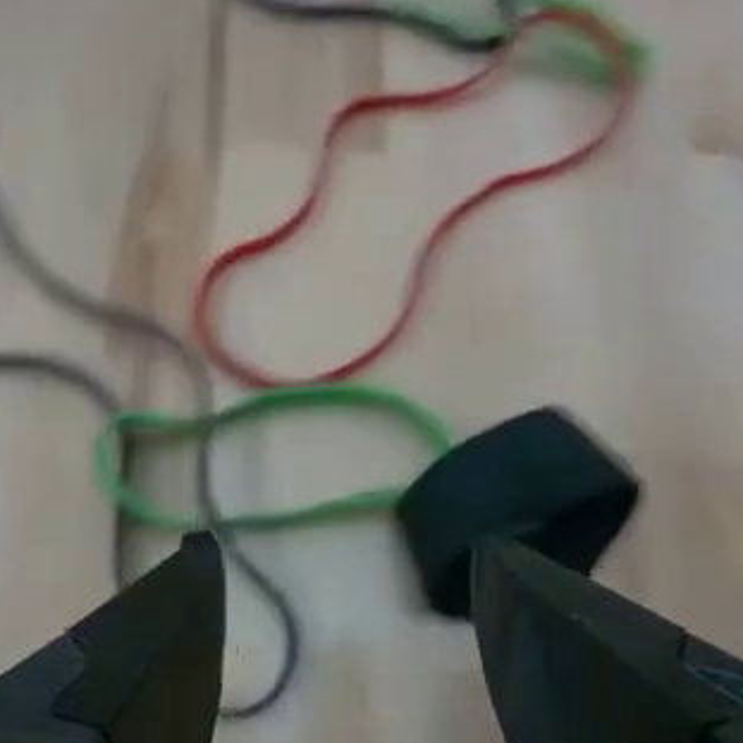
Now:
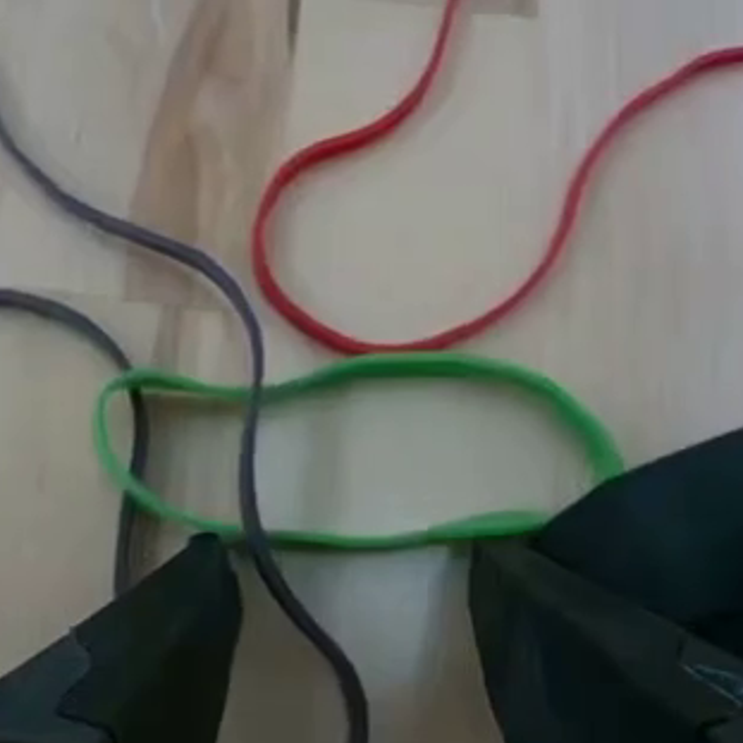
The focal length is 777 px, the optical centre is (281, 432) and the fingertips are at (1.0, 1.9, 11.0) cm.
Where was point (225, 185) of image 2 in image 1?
[173, 276]
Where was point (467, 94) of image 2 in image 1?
[341, 208]
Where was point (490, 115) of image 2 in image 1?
[358, 221]
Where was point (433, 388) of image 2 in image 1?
[328, 407]
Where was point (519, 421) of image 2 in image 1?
[386, 427]
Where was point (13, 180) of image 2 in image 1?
[19, 277]
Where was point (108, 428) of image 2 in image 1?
[104, 455]
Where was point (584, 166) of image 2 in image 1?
[425, 254]
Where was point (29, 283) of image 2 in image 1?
[37, 346]
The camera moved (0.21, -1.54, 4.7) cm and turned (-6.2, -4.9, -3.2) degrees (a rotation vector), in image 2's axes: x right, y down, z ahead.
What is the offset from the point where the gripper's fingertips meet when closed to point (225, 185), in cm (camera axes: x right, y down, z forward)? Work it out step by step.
In image 1: (173, 276)
Lens distortion: small
With the camera's turn undone = (173, 276) rotated by (6.2, 4.9, 3.2) degrees = (249, 184)
Disparity in x = 249 - 225 = 24 px
Pixels from centre = 249 - 281 = -32 px
Depth = (focal length × move right - pixels from centre × move ahead) / disparity = (777 × 0.21 - (-32) × 4.7) / 24 = (163.17 - (-150.4)) / 24 = 313.57 / 24 = 13.1 cm
Right of the camera = (x - centre x) × depth / focal length = (225 - 281) × 13.1 / 777 = -0.9 cm
Down from the camera = (y - centre y) × depth / focal length = (185 - 432) × 13.1 / 777 = -4.2 cm
Offset = (right, down, depth) - fingertips = (-0.9, -4.2, 13.1) - (1.0, 1.9, 11.0) = (-1.9, -6.1, 2.1) cm
Is that point where the fingertips would close? no
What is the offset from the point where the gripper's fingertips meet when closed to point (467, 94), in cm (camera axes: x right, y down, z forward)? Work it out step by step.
In image 1: (341, 208)
Lens distortion: small
With the camera's turn undone = (341, 208) rotated by (6.2, 4.9, 3.2) degrees = (428, 116)
Disparity in x = 428 - 467 = -39 px
Pixels from centre = 428 - 281 = 147 px
Depth = (focal length × move right - pixels from centre × move ahead) / disparity = (777 × 0.21 - 147 × 4.7) / (-39) = (163.17 - 690.9) / (-39) = -527.73 / (-39) = 13.5 cm
Right of the camera = (x - centre x) × depth / focal length = (467 - 281) × 13.5 / 777 = 3.2 cm
Down from the camera = (y - centre y) × depth / focal length = (94 - 432) × 13.5 / 777 = -5.9 cm
Offset = (right, down, depth) - fingertips = (3.2, -5.9, 13.5) - (1.0, 1.9, 11.0) = (2.2, -7.8, 2.5) cm
Is that point where the fingertips would close? no
